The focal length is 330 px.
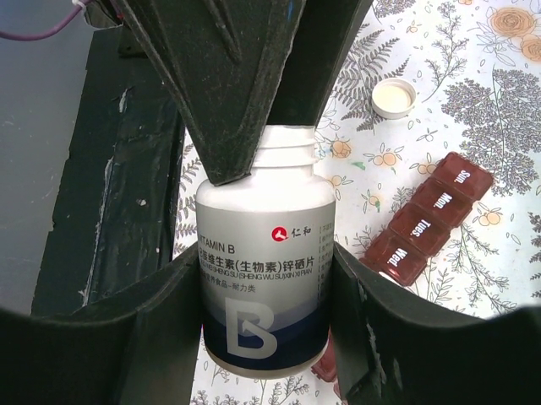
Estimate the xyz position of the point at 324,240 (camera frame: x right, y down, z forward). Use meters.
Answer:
(0.018, 0.011, 0.109)

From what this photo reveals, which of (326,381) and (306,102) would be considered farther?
(326,381)

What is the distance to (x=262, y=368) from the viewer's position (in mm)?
111

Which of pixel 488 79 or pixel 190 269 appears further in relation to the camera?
pixel 488 79

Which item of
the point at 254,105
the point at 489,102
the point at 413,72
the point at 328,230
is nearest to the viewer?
the point at 254,105

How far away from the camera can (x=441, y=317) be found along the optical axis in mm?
68

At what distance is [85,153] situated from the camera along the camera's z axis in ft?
1.153

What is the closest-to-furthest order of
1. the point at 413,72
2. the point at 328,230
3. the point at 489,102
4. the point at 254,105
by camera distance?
the point at 254,105 < the point at 328,230 < the point at 489,102 < the point at 413,72

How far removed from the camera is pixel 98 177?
338 millimetres

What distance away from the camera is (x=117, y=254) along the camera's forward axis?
0.306 m

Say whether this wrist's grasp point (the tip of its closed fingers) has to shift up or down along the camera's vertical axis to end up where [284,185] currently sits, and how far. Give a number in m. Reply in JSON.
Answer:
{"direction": "up", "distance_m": 0.026}

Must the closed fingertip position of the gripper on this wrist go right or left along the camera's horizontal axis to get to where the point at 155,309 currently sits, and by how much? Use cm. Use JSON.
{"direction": "left", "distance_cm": 2.6}

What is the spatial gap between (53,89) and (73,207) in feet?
0.557

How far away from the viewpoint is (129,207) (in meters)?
0.322

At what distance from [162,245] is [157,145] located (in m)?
0.108

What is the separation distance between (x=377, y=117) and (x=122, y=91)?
282 mm

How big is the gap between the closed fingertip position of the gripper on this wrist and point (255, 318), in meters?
0.046

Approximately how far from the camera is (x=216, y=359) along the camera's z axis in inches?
4.65

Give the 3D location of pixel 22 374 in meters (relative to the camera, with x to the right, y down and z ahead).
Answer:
(-0.031, 0.021, 0.041)

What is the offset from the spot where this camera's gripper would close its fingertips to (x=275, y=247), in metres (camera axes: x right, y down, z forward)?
(0.003, -0.007, -0.049)

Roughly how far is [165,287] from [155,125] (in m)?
0.297

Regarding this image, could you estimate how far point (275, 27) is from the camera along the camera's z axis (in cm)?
8.1

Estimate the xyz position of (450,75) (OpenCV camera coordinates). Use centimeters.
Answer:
(17.3, -12.6, 31.6)

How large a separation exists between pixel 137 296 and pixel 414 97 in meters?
0.307

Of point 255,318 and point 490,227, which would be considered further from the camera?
point 490,227

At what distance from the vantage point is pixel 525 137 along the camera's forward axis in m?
0.283

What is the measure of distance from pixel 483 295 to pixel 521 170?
11.3 cm
